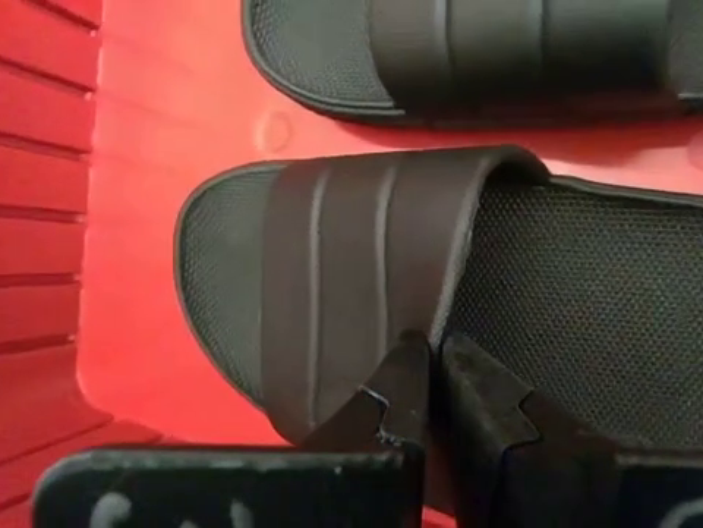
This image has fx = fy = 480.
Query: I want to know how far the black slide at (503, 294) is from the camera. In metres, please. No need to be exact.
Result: I'd say 0.14 meters.
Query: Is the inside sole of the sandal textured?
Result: Yes, the sole has a textured surface.
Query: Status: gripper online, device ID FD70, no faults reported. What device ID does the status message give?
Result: The device ID is FD70.
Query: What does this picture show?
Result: A dark gripper is reaching down at one of two dark slide sandals lying in a red plastic container.
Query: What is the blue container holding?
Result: The container is red, and it holds dark sandals.
